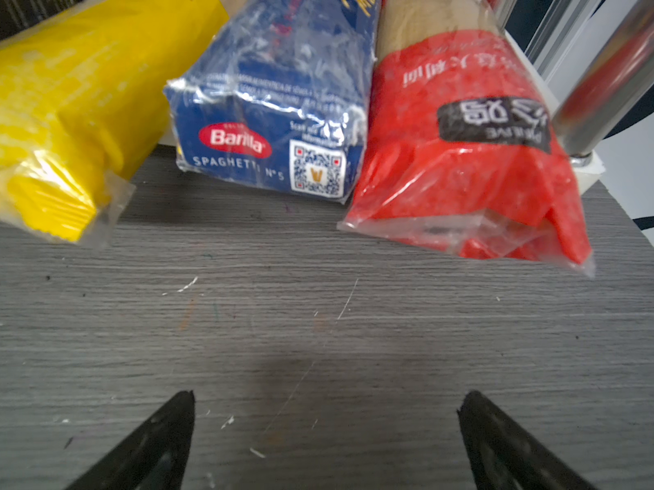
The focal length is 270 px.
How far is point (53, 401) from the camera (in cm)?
12.2
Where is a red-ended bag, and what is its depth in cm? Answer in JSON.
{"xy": [466, 188], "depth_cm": 8.2}
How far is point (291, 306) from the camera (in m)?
0.156
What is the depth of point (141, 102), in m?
0.108
